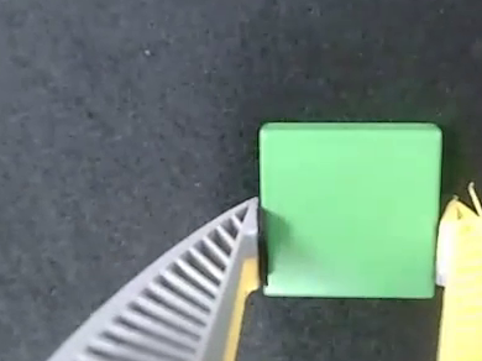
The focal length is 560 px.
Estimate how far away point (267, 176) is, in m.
0.110
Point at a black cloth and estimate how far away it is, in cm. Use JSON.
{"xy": [135, 1], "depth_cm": 9.9}
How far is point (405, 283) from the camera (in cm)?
11.1
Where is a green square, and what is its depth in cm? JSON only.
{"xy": [349, 189], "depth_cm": 10.7}
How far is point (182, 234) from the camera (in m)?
0.111
